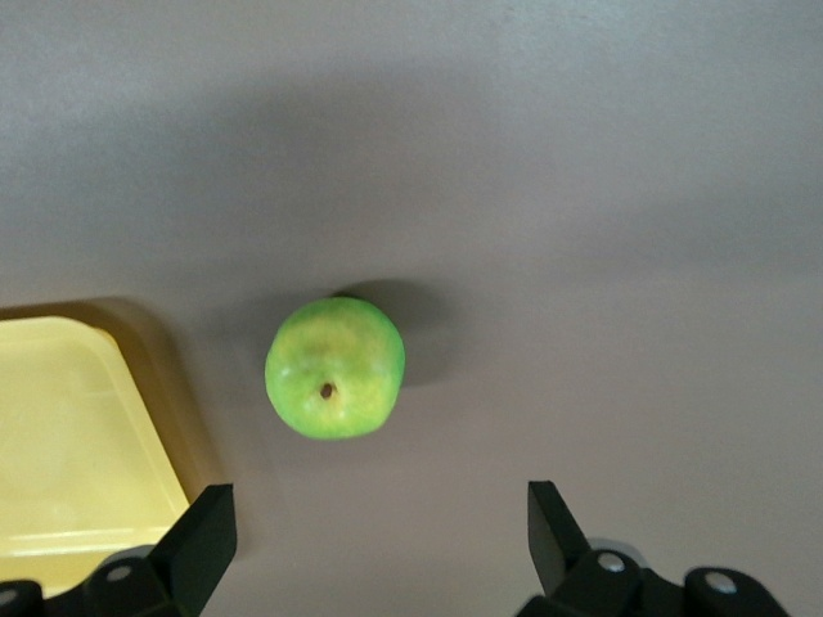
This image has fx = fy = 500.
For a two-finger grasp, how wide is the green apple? about 3.0 inches
